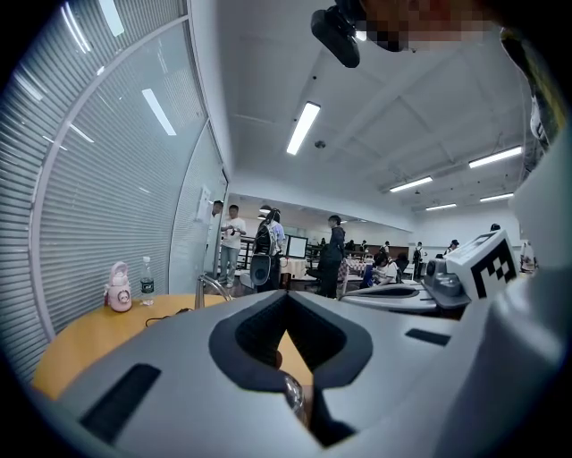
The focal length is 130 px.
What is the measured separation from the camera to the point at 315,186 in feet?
12.701

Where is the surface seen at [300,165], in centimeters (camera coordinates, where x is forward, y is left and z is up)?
(376.4, -43.2, 179.8)

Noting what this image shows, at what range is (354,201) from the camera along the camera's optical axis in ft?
13.717

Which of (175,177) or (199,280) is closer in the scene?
(199,280)

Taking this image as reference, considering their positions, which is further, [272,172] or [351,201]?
[351,201]

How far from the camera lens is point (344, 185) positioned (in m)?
4.126

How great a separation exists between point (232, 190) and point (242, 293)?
2464 mm

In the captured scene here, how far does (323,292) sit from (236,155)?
3.661 m

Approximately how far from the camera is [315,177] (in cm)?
387.8

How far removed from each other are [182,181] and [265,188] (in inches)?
100.03

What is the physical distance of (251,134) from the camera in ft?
9.321

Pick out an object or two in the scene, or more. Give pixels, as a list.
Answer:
- kettle [293,393]

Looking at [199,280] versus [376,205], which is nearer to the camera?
[199,280]

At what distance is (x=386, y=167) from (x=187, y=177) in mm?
4797

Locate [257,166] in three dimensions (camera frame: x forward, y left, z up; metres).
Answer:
(3.458, 0.767, 1.638)

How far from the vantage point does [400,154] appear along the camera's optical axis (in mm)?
2662

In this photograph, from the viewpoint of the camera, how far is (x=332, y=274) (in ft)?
7.417

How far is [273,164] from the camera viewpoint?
3568 millimetres
